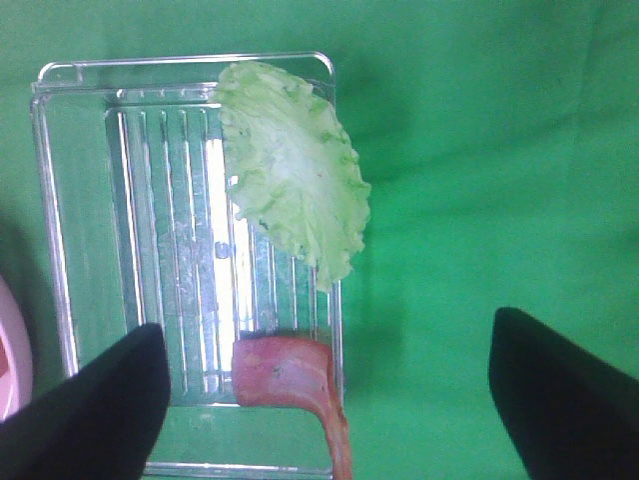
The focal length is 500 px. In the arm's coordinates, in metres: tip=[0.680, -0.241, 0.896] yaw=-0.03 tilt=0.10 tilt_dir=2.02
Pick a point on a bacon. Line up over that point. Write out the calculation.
Bacon: pixel (278, 370)
Where the gripper would land: (325, 239)
Offset right in the image: about -0.026 m
Offset up in the image: about -0.095 m
Image right, in the arm's axes = (cos(yaw), sin(yaw)) = (cos(-0.03), sin(-0.03)) = (1.000, -0.030)
Image up, in the arm's axes = (-sin(yaw), cos(yaw)) = (0.030, 1.000)
Move = offset right * image right + offset up * image up = -0.026 * (1.000, -0.030) + (-0.095) * (0.030, 1.000) = (-0.029, -0.094) m
Target = tip + move = (0.680, -0.241) + (-0.029, -0.094) = (0.651, -0.335) m
Distance to move = sqrt((-0.029)^2 + (-0.094)^2) = 0.098 m
Lined up to begin with (within 0.02 m)? 0.098 >= 0.02, so no
